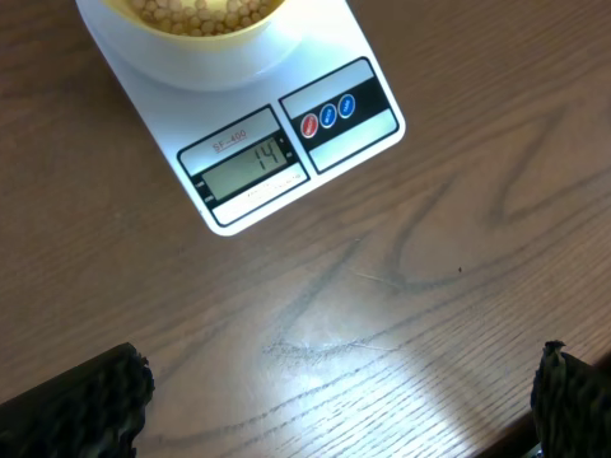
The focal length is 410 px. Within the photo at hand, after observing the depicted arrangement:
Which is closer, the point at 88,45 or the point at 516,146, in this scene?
the point at 88,45

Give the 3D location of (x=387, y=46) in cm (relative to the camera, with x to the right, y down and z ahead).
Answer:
(6.1, -13.5, 29.9)

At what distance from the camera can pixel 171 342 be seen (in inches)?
11.40

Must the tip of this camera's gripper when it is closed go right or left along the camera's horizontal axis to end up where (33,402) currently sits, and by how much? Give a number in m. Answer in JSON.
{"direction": "left", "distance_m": 0.052}

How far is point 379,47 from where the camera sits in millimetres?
298

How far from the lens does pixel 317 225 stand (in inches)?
11.70

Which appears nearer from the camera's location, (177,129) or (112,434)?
(112,434)

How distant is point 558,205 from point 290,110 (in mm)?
225

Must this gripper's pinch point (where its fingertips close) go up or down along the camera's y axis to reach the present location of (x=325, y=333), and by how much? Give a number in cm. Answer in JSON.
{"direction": "down", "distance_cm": 4.2}

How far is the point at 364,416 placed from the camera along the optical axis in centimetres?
30.3

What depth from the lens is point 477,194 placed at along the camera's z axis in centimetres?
30.8

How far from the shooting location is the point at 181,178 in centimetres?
26.8

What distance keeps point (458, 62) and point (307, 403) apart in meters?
0.278

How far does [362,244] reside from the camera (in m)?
0.301

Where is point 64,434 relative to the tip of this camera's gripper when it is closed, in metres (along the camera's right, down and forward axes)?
(-0.050, 0.002, -0.019)

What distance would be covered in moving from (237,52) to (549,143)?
247mm

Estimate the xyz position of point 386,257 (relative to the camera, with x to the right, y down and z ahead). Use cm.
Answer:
(6.0, 2.1, 30.3)

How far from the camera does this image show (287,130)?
0.275 meters

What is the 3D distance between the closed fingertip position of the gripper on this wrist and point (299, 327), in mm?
206

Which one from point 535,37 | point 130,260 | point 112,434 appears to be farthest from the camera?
point 535,37

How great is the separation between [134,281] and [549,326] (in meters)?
0.315

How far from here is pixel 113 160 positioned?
11.16 inches

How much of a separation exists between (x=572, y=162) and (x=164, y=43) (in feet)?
1.008

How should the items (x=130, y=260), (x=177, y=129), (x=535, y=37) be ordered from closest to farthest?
1. (x=177, y=129)
2. (x=130, y=260)
3. (x=535, y=37)

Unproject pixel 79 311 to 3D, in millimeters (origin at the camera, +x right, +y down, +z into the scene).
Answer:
(-147, 54, 283)

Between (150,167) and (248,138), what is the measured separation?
7.0 centimetres
